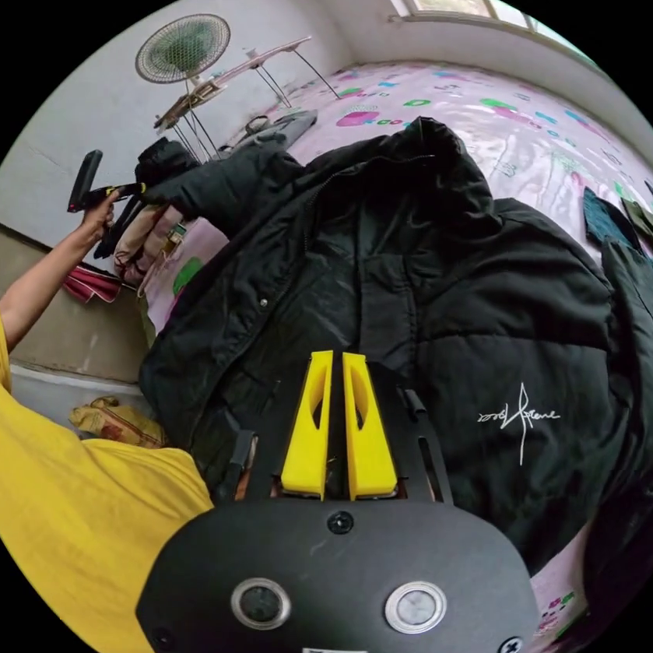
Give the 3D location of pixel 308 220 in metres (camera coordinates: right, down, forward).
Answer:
(-0.031, -0.179, 0.348)

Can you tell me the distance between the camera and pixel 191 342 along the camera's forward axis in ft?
1.312

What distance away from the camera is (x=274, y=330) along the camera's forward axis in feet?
1.086

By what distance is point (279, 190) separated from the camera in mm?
451

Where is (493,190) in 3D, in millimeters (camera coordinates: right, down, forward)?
(309, -272, 300)

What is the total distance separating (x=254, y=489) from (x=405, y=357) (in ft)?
0.703

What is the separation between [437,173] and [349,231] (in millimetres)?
166

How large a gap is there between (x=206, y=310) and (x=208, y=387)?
155 mm

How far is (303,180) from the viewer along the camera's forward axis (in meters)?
0.413

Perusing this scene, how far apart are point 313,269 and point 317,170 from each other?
0.264 m

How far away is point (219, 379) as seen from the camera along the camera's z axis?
1.149 ft

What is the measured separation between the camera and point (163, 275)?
0.676 meters

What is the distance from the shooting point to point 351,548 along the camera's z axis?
0.032m

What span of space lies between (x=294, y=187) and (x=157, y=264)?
28.45 inches

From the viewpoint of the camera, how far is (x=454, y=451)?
16.1 cm

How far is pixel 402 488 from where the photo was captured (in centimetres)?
5.1

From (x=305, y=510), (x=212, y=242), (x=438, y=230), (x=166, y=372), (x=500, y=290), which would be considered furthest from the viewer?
(x=212, y=242)

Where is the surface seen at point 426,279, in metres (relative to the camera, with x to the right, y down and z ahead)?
(0.128, -0.063, 0.262)

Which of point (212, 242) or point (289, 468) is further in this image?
point (212, 242)

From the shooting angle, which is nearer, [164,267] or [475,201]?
[475,201]

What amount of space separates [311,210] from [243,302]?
0.196 metres

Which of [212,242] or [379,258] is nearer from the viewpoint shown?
[379,258]

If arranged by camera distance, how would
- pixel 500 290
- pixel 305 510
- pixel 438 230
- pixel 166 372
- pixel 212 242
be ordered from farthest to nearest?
pixel 212 242 > pixel 166 372 > pixel 438 230 > pixel 500 290 > pixel 305 510
